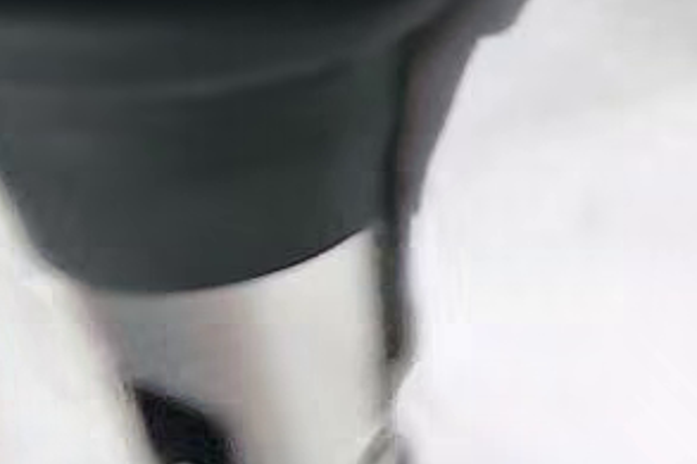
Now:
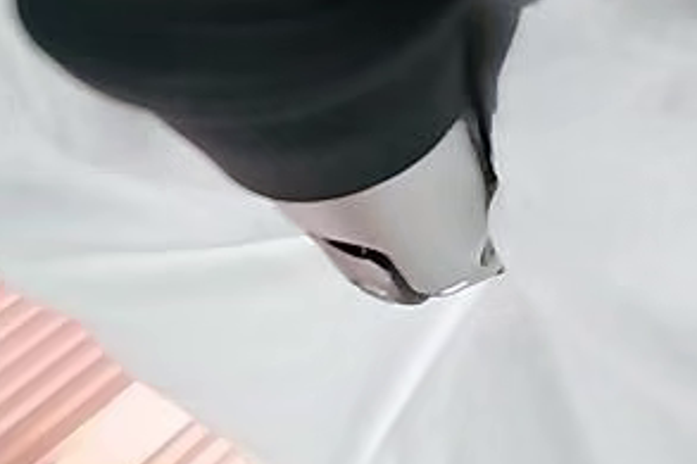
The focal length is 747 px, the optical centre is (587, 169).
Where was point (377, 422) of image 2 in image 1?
out of view
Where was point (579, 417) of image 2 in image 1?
out of view
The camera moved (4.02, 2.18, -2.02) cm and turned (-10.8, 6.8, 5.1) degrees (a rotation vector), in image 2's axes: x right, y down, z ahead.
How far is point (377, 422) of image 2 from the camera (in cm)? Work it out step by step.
Match in image 1: out of view, so can't triangulate
Depth ≈ 12.0 cm
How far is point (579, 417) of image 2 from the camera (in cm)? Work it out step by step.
Match in image 1: out of view, so can't triangulate
Depth ≈ 8.8 cm
